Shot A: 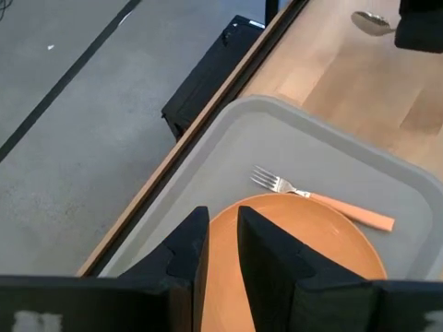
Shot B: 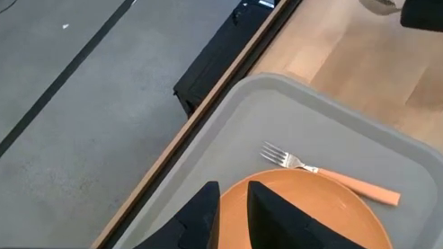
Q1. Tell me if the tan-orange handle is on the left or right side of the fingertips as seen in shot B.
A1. Right

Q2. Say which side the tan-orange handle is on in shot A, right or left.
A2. Right

